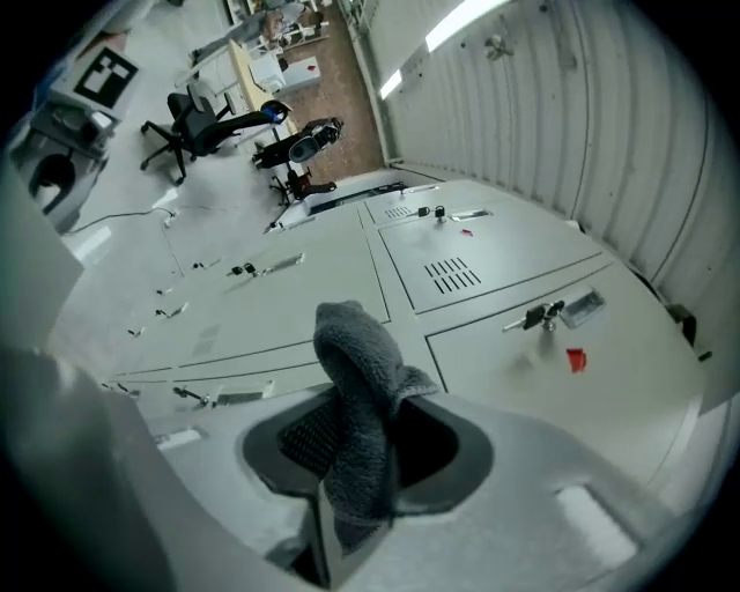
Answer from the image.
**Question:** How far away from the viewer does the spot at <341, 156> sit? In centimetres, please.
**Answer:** 387 centimetres.

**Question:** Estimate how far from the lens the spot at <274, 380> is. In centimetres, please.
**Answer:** 18 centimetres.

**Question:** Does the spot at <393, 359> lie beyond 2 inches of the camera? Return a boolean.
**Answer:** True

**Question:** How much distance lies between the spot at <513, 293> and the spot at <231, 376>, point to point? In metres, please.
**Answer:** 0.40 metres.

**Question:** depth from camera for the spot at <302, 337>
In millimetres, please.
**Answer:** 220 millimetres.

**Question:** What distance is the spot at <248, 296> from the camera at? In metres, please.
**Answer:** 0.33 metres.

